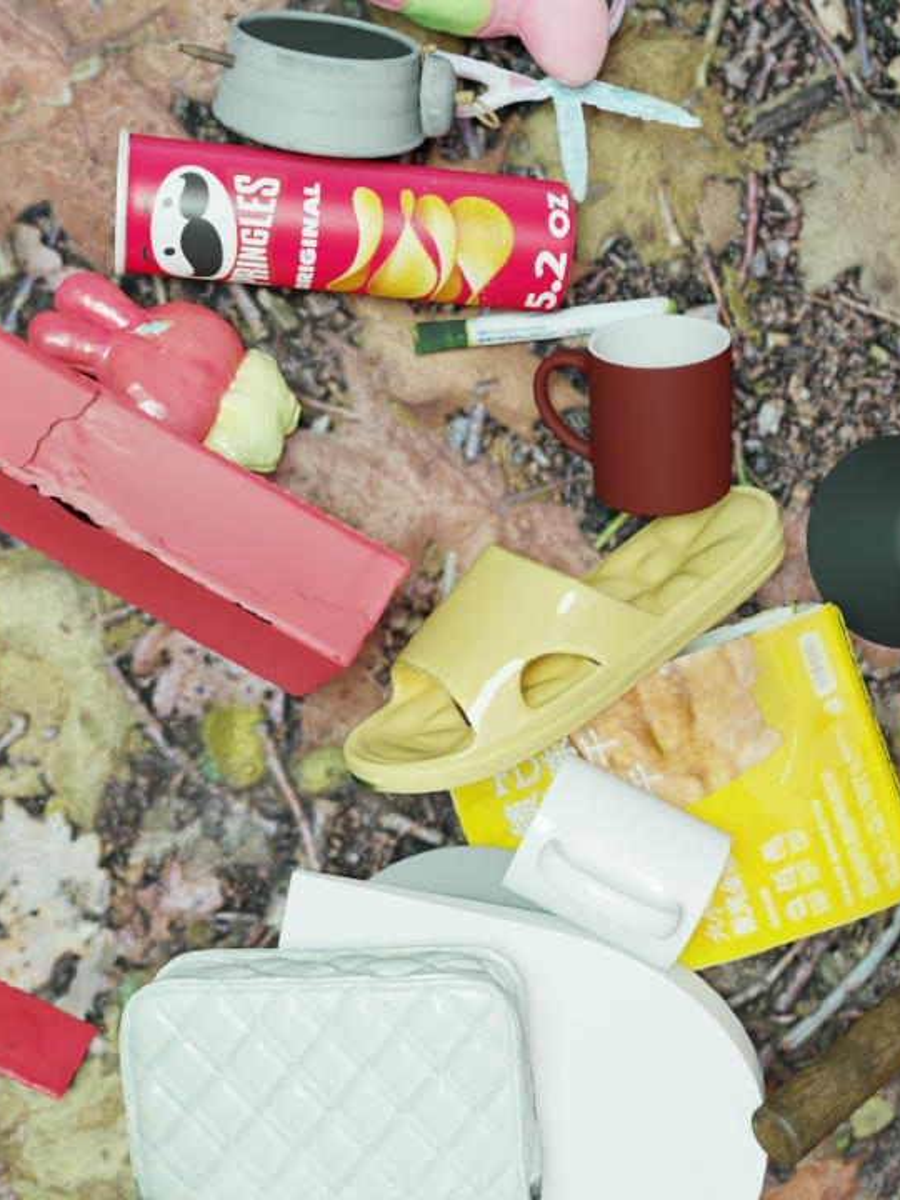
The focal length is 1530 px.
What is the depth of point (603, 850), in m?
0.696
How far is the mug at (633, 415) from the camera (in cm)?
79.5
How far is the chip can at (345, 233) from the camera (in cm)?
76.6
